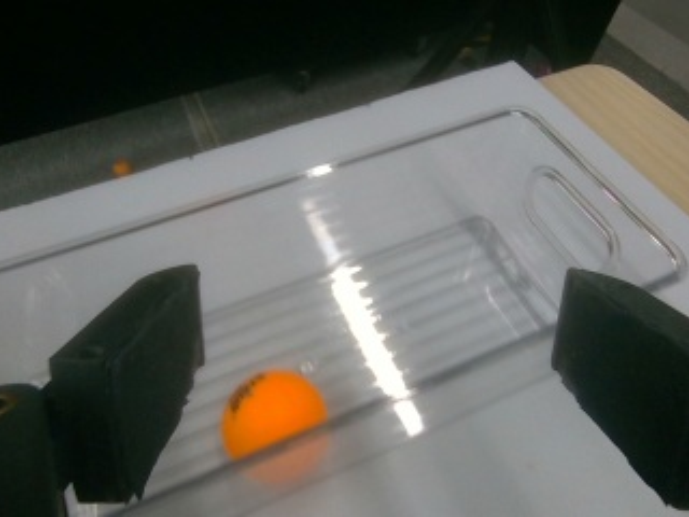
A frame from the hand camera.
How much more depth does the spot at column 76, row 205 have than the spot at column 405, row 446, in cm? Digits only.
7.6
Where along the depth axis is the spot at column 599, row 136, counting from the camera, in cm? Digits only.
30.6
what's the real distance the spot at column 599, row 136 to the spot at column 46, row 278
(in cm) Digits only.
32.1
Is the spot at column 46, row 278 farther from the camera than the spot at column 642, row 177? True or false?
false
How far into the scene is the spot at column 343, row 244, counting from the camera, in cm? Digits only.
24.7
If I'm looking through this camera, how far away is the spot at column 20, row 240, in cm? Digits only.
25.5
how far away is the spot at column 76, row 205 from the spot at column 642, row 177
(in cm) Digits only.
34.0
